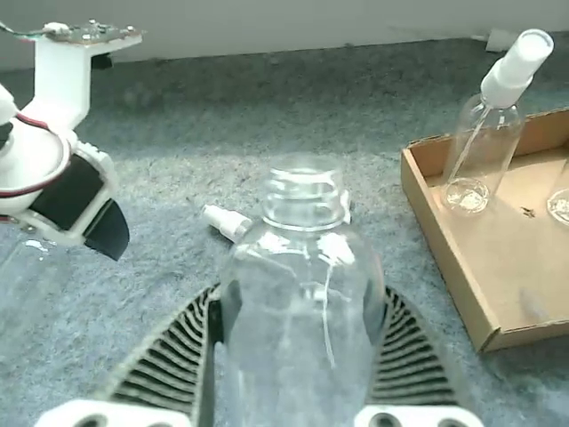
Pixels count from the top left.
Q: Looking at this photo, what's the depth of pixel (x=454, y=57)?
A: 0.430 m
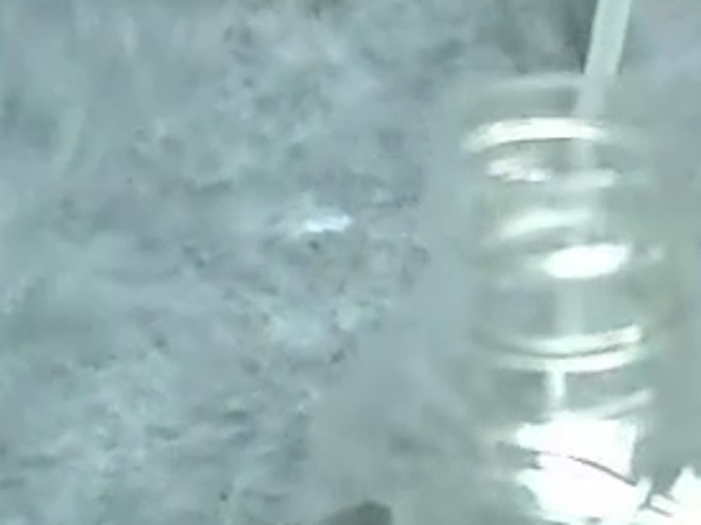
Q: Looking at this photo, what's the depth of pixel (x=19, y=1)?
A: 0.131 m
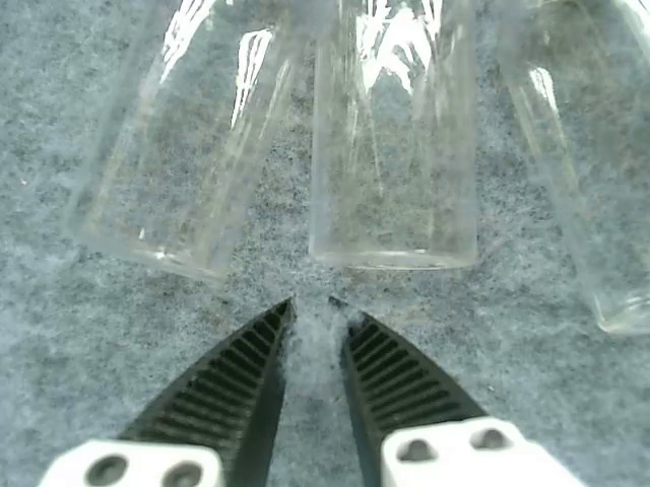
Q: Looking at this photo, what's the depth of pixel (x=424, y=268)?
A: 0.133 m
